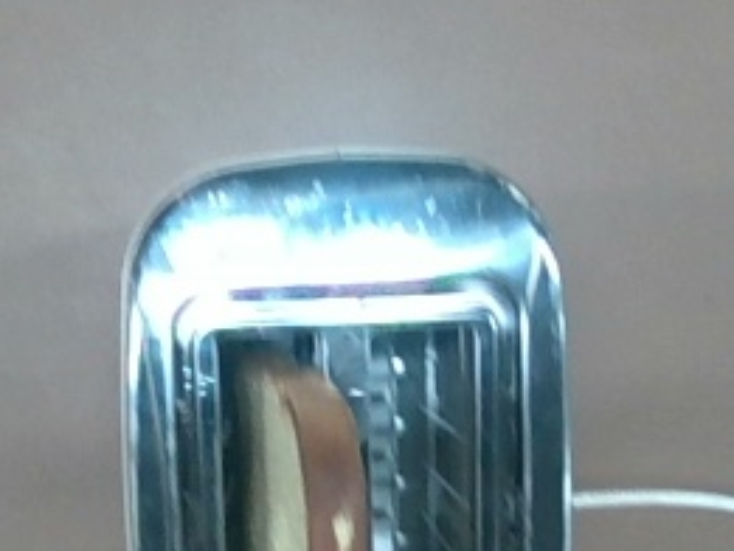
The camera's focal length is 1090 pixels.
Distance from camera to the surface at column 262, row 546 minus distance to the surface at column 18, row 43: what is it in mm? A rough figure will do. -172 mm
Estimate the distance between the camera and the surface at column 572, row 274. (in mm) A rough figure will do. 566 mm
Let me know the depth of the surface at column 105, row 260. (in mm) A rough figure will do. 542 mm
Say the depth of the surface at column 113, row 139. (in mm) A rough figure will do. 542 mm
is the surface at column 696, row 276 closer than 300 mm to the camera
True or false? false
